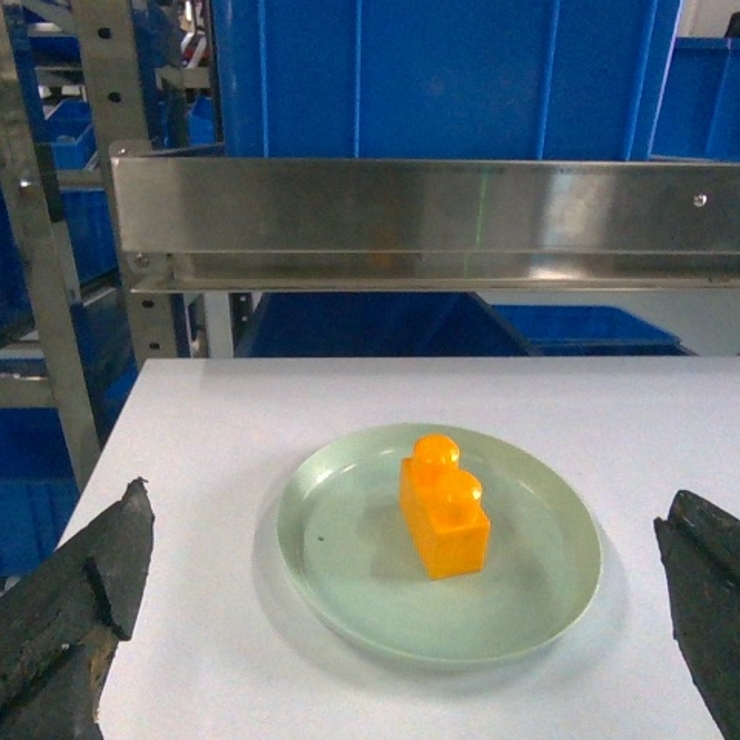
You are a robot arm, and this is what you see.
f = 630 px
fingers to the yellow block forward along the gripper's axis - 175 mm
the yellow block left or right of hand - right
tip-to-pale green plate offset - 8 mm to the left, 194 mm down, 162 mm forward
